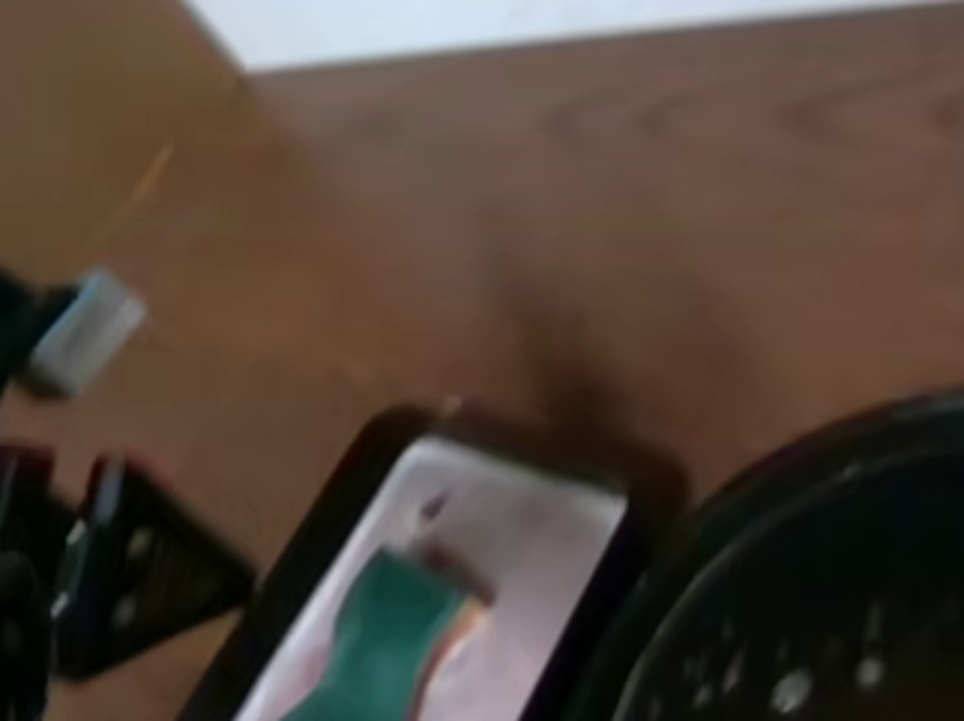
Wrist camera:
* **remaining stroke from the jaw tips to the sponge @ (405,617):** 0.287 m.
* **the sponge @ (405,617) offset from gripper (L/R):** Left 0.048 m.
